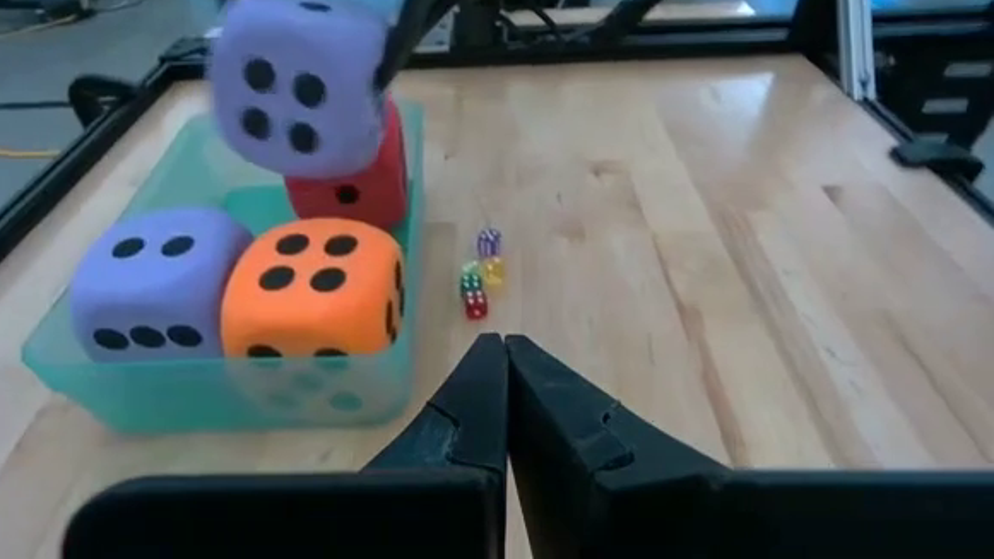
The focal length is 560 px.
Q: Scanning sideways across the image, starting from which edge, left or right, would the orange die at (317, 293) turn up later? Format: JSON
A: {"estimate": "right"}
Q: Which side of the image centre has room free of the green tray at (60, 363), right or left? Format: JSON
A: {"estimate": "right"}
Q: To close the gap between the orange die at (317, 293) and the purple die at (159, 286) by moving only the orange die at (317, 293), which way should the arm slide it in the image, left or right? Format: JSON
A: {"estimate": "left"}
Q: If the camera pans right, does the green tray at (60, 363) leave the frame later or earlier than whatever is at the centre right now? Format: JSON
A: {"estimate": "earlier"}
Q: Suppose the purple die at (159, 286) is pushed on its right side, camera view. Does it slide toward the red die at (358, 187)? Format: JSON
A: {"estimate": "no"}
